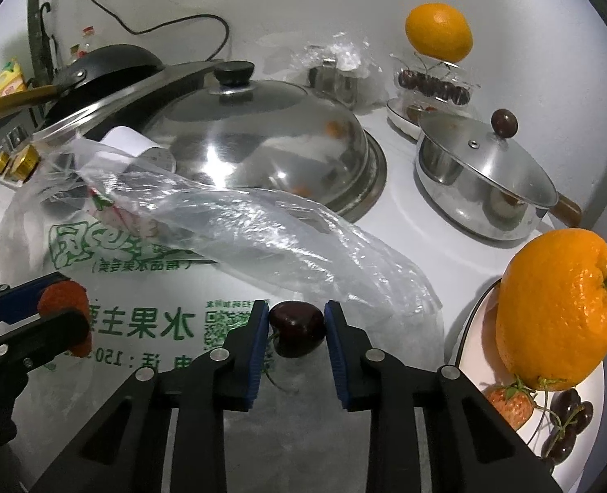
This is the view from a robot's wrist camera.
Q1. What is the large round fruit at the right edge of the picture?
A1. An orange

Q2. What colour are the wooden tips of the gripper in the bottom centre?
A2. They aren't wooden; they're smooth and dark blue.

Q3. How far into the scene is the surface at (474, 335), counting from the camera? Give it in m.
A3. 0.116 meters.

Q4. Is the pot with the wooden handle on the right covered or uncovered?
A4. The pot is covered with its lid.

